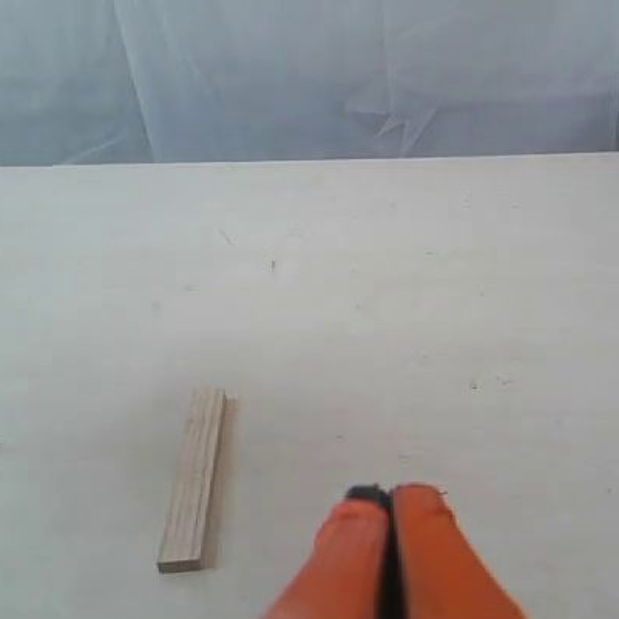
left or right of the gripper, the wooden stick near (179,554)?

Left.

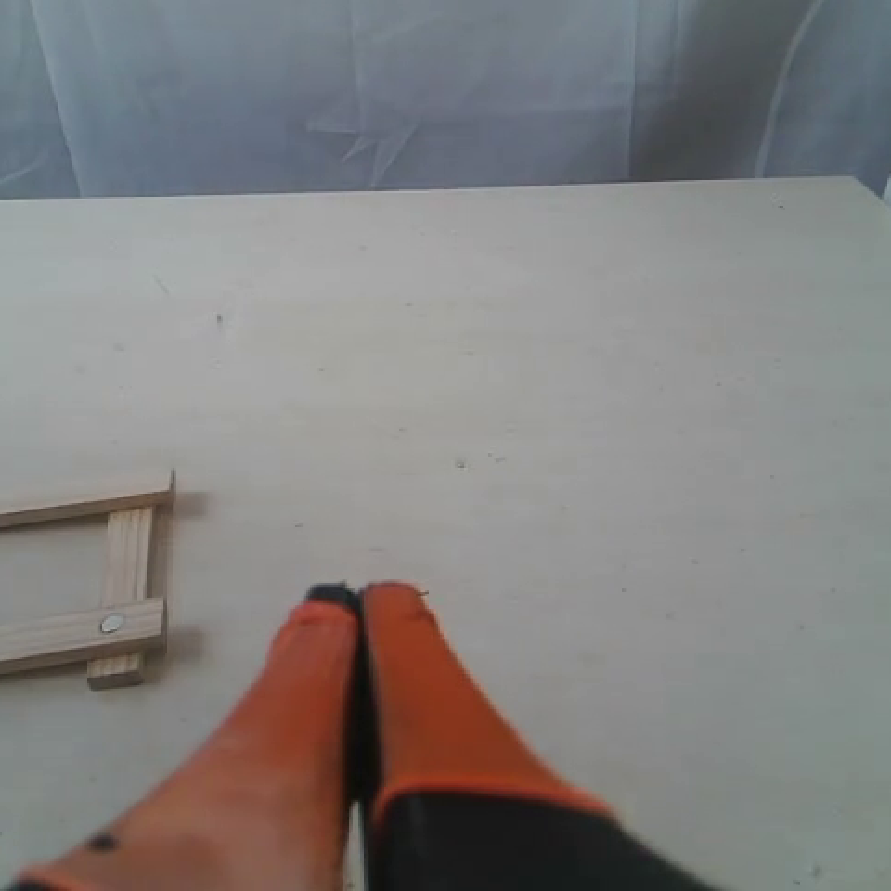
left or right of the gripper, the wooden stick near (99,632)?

Left.

